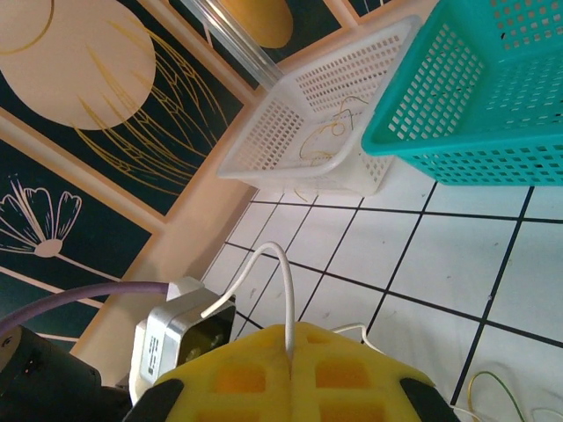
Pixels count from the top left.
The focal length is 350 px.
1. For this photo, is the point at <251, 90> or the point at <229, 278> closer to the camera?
point at <229, 278>
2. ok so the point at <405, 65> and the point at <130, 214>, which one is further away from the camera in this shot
point at <130, 214>
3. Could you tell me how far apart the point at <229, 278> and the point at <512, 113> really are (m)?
0.472
